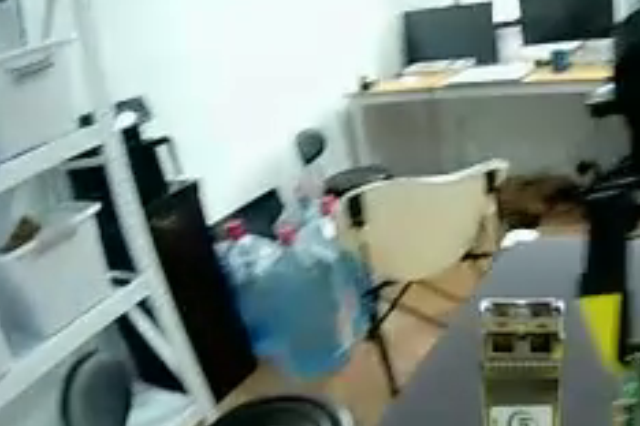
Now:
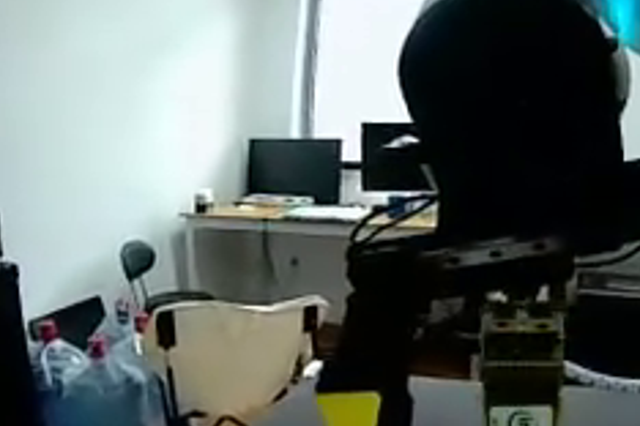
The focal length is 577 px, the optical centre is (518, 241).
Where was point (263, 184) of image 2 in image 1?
[422, 52]
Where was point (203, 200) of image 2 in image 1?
[367, 79]
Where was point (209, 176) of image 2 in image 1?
[368, 54]
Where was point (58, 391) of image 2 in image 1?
[251, 283]
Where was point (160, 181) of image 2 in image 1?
[320, 73]
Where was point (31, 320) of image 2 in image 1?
[215, 224]
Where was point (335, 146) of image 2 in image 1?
[487, 8]
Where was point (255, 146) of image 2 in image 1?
[409, 18]
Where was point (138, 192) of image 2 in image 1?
[302, 85]
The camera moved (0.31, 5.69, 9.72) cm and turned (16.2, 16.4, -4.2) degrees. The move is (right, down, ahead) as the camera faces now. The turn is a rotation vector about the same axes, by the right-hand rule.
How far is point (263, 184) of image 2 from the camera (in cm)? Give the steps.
Match in image 1: (422, 52)
Lens distortion: too large to triangulate
Depth by eye ≈ 306.6 cm
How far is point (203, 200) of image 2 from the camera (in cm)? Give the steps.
Match in image 1: (367, 79)
Lens distortion: too large to triangulate
Depth by eye ≈ 249.3 cm
